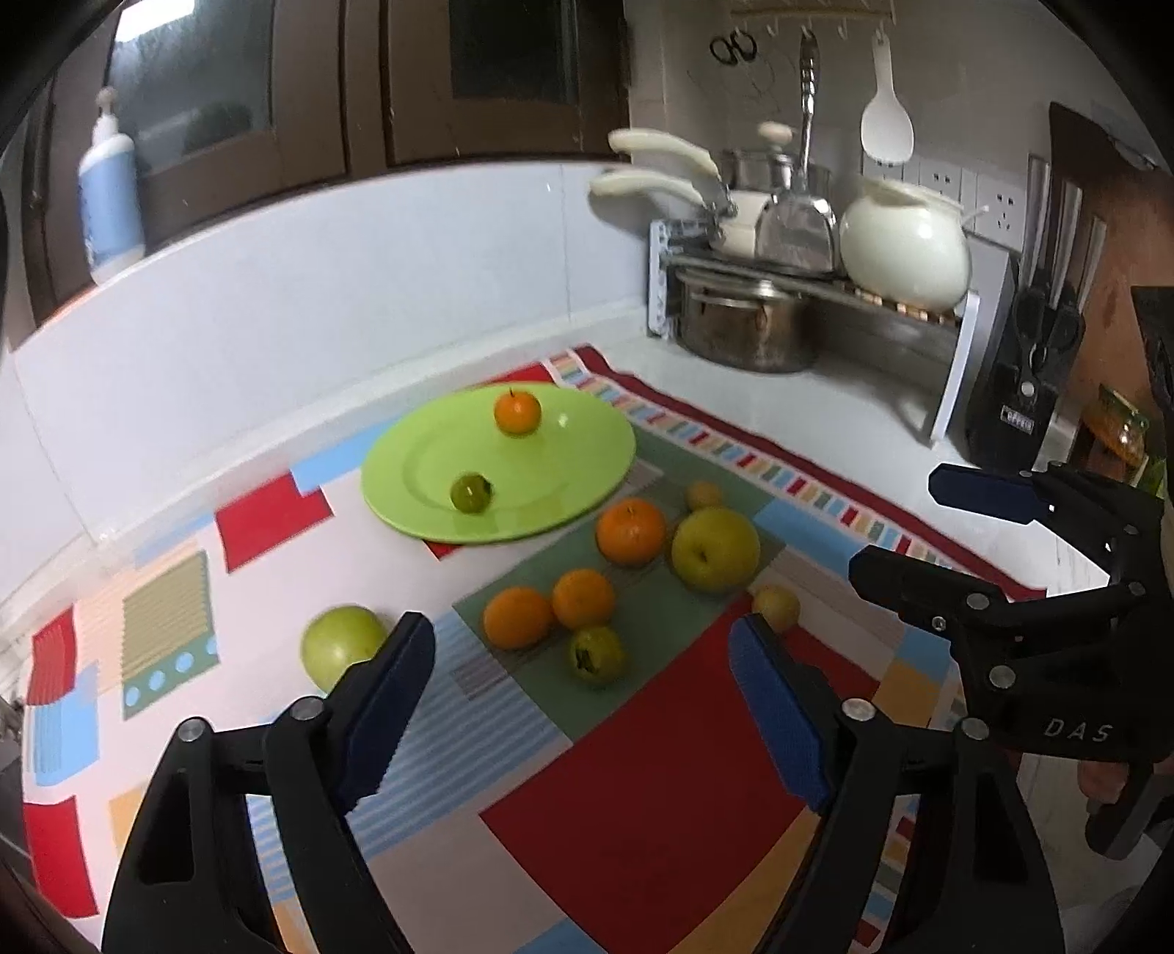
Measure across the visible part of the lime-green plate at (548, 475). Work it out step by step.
Real size ≈ 21.6 cm
Edge pixels: (362, 490), (633, 435)
Size in the image = √((633 − 362)² + (490 − 435)²) = 277 px
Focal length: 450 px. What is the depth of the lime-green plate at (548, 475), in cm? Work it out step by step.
Distance = focal length × real size ÷ size in the image = 450 × 21.6 ÷ 277 = 35.1 cm
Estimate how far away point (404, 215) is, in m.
0.333
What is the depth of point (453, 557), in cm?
28.5
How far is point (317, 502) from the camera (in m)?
0.333
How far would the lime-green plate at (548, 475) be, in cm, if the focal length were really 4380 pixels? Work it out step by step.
Distance = focal length × real size ÷ size in the image = 4380 × 21.6 ÷ 277 = 341.5 cm
